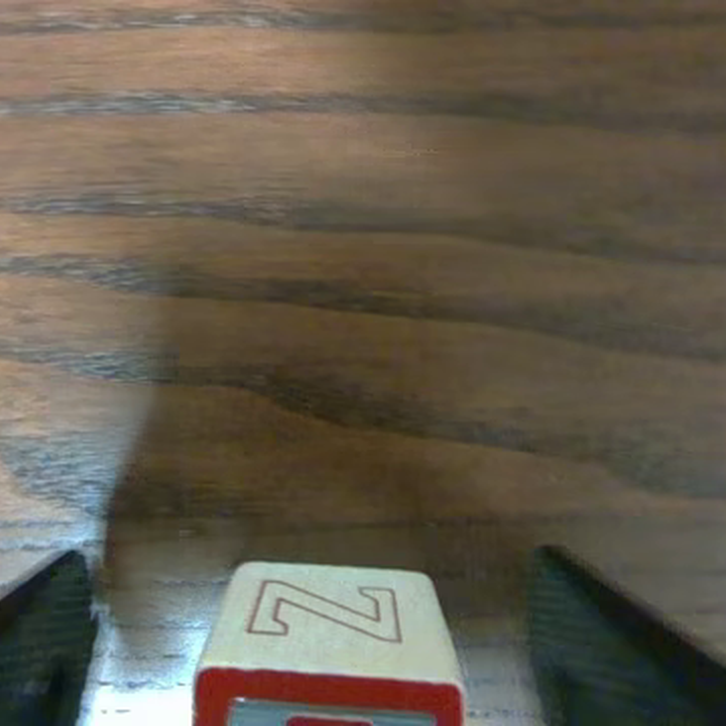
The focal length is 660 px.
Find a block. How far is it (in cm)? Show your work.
Pixel: (329, 654)
Edge pixels: (206, 644), (452, 644)
Size in pixels = 452 - 206 = 246 px
Real size ≈ 2.9 cm
Distance = focal length × real size / size in pixels = 660 × 2.9 / 246 = 7.8 cm
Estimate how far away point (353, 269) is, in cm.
9.8
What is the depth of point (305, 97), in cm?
9.7
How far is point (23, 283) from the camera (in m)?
0.101
